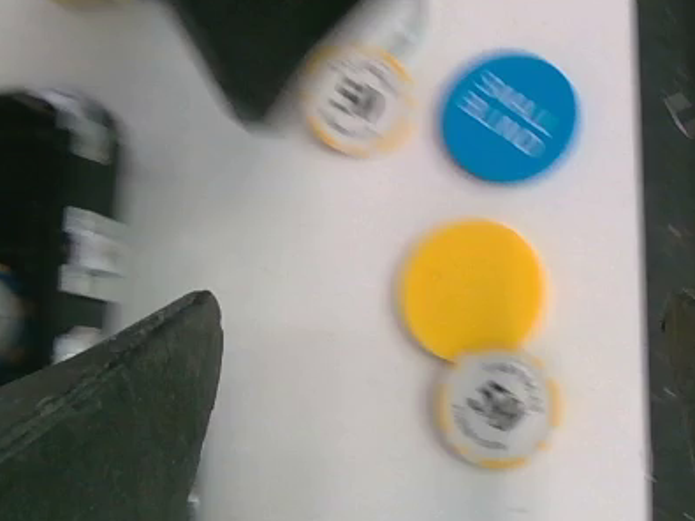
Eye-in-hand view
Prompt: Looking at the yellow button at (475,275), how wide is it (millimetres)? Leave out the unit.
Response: 50

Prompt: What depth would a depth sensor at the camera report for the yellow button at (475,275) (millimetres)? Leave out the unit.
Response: 259

